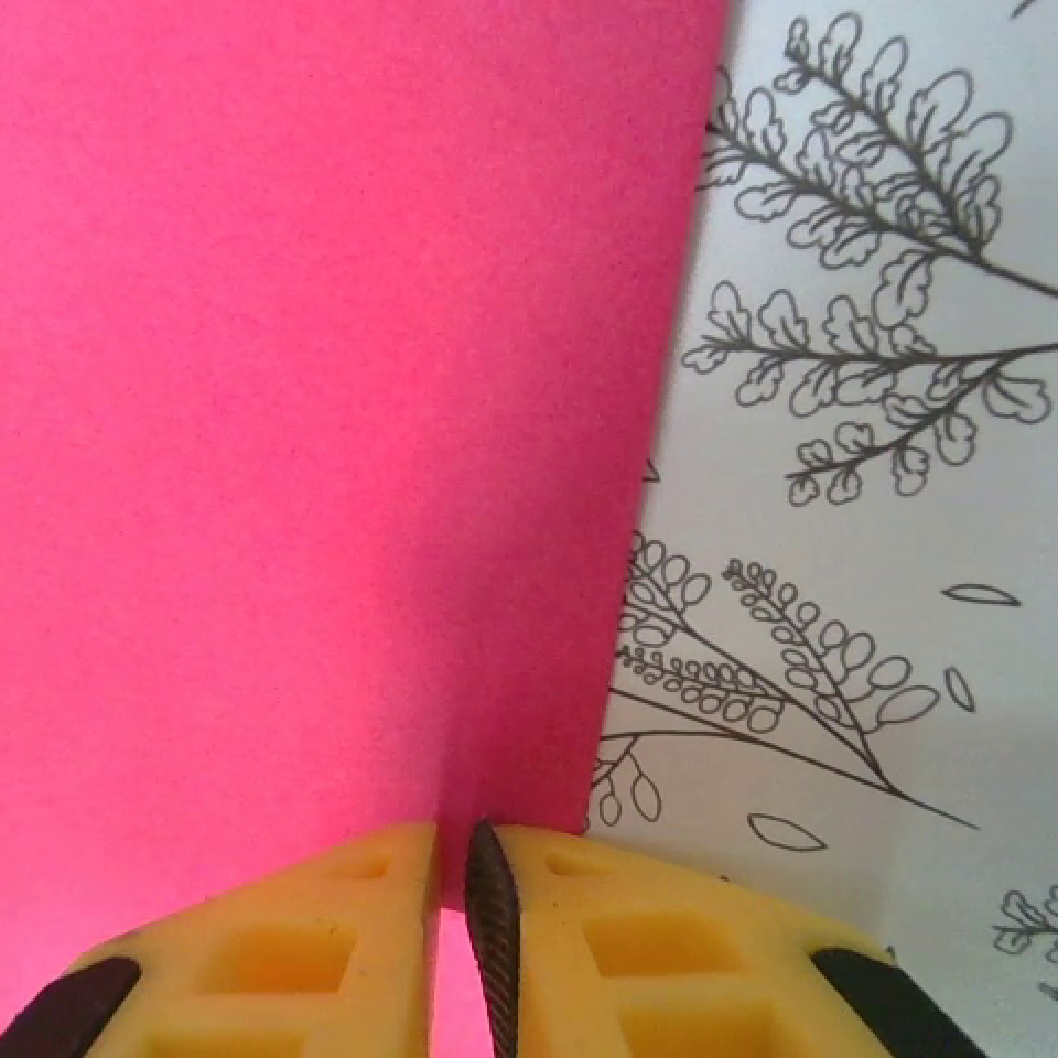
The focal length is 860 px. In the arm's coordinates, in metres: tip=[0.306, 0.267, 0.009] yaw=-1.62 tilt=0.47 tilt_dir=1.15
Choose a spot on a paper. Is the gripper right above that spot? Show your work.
Paper: at (236, 441)
Spot straight below the gripper: (473, 856)
Gap right in the image ~ -0.025 m
Gap up in the image ~ 0.044 m
Image right, in the arm's axes = (cos(yaw), sin(yaw)) = (cos(-1.62), sin(-1.62)) = (-0.049, -0.999)
Image up, in the arm's axes = (-sin(yaw), cos(yaw)) = (0.999, -0.049)
Move = gap right * image right + gap up * image up = -0.025 * (-0.049, -0.999) + 0.044 * (0.999, -0.049) = (0.045, 0.023) m
Goal = tip + move = (0.306, 0.267) + (0.045, 0.023) = (0.351, 0.290) m
Length of the move = sqrt(0.045**2 + 0.023**2) = 0.051 m
Lined up (within 0.02 m)? 0.051 >= 0.02, so no
